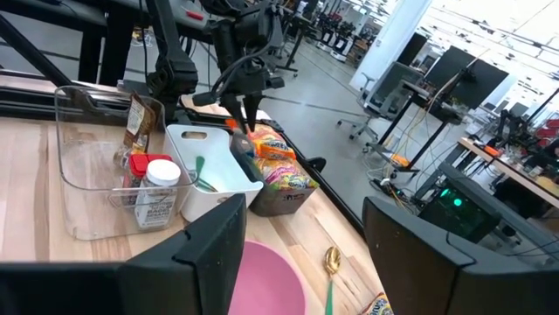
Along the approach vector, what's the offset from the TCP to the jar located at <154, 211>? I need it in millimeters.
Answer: About 265 mm
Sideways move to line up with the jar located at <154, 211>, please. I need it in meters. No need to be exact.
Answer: Left by 0.19 m
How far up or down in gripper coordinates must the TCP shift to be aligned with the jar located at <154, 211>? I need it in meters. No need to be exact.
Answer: Down by 0.16 m
